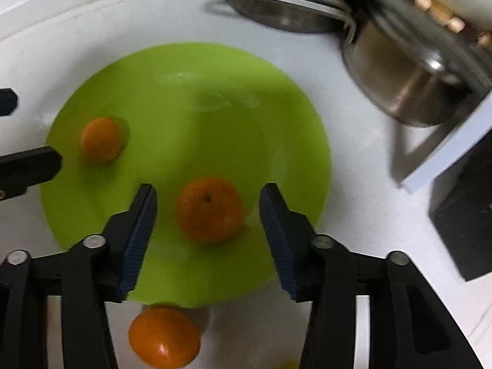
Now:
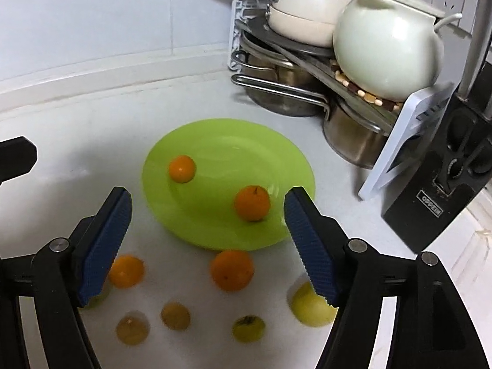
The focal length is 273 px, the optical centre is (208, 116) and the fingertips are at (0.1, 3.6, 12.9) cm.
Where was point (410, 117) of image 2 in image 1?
out of view
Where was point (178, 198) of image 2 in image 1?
[97, 189]
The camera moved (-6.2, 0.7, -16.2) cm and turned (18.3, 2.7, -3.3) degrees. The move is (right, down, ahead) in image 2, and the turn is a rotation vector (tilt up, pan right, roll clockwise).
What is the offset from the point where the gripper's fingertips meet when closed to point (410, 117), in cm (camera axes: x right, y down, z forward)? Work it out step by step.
In image 1: out of view, so can't triangulate
Estimated depth ≈ 22.4 cm
Right of the camera ≈ 20.8 cm
Down from the camera ≈ 0.1 cm
From the fingertips = (right, down, depth) - fingertips = (20.8, 0.1, 22.4) - (0.1, 3.6, 12.9) = (20.7, -3.5, 9.5) cm
If I closed now, would that point be between the fingertips? no
